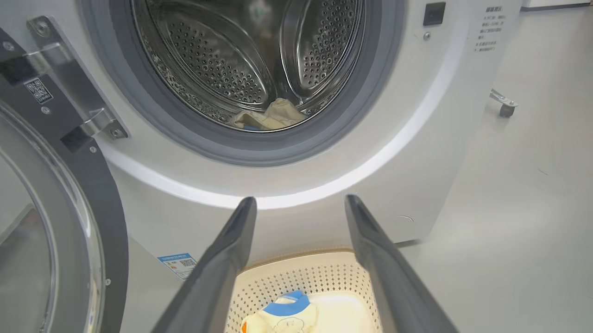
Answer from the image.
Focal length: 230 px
range to the washing machine near (444, 152) = 30.8cm
range to the point at (450, 298) = 47.6cm
range to the point at (527, 284) = 51.1cm
range to the point at (201, 150) = 30.6cm
